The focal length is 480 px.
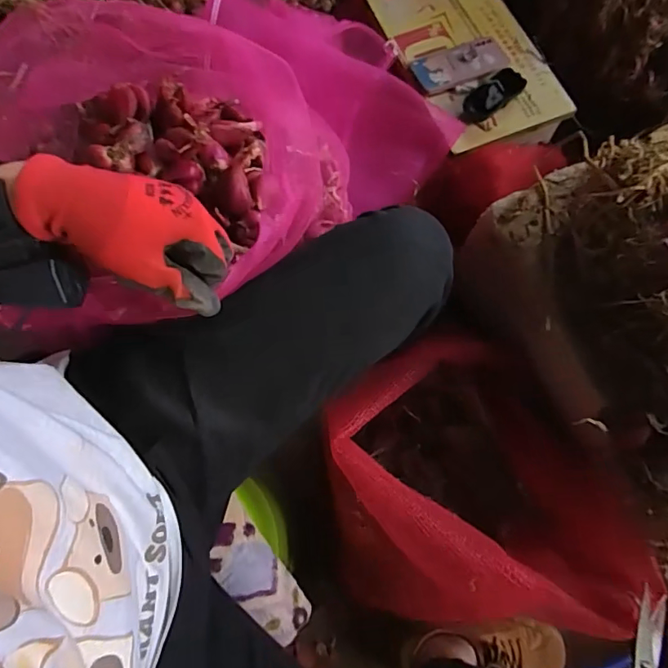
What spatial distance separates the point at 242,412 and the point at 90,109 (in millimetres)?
343

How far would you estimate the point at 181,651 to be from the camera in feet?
1.374

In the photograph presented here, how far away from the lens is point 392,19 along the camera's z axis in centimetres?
89.4

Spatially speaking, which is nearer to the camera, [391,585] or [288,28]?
[391,585]

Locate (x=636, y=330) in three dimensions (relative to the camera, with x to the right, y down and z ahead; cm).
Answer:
(31.0, -0.5, 49.0)

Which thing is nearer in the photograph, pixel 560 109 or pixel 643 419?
pixel 643 419

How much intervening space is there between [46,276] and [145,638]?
0.804ft

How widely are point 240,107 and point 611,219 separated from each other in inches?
15.90

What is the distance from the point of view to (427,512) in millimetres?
513

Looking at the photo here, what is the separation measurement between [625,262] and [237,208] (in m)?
0.398

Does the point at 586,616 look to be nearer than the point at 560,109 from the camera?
Yes

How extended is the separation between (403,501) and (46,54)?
38.43 inches

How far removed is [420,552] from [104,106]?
55.4 cm

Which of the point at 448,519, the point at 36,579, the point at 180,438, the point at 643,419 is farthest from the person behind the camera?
the point at 448,519

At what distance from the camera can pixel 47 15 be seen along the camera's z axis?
0.802 m

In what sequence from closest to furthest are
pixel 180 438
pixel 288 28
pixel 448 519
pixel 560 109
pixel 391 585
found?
pixel 180 438, pixel 448 519, pixel 391 585, pixel 288 28, pixel 560 109

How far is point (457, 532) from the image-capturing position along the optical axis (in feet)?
1.659

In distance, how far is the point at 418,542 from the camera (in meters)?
0.502

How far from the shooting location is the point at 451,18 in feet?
2.904

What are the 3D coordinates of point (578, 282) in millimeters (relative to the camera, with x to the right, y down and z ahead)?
(271, -59, 528)

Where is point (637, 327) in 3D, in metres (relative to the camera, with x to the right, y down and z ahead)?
(0.311, -0.008, 0.489)

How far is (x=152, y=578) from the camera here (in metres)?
0.338

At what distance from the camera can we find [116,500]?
0.311 meters
